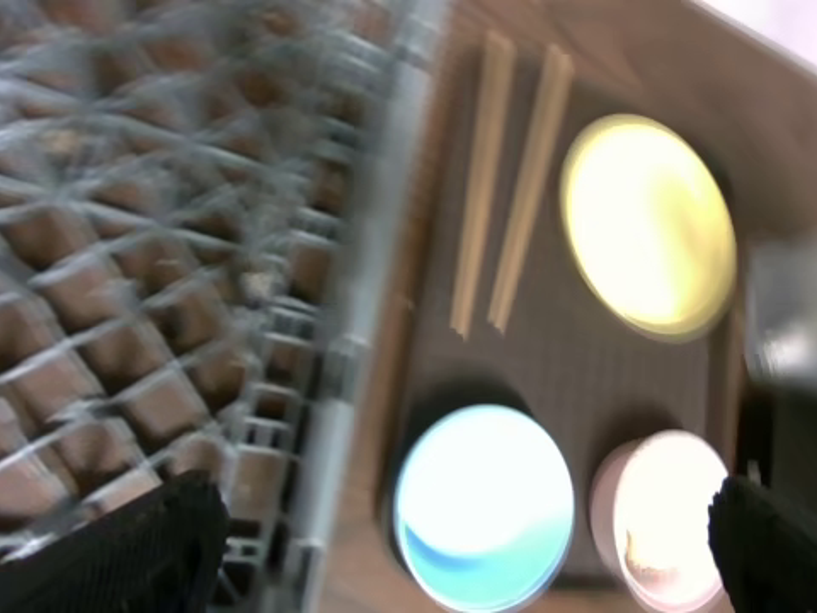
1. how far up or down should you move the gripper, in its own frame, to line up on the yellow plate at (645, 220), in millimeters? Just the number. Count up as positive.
-76
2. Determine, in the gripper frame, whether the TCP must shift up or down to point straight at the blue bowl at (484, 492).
down
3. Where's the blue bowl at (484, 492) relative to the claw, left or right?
right
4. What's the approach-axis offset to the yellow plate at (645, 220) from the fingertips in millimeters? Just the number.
406
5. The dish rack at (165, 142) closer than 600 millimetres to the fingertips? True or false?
True
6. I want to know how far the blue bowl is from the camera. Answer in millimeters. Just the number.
386
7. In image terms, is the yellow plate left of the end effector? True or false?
False
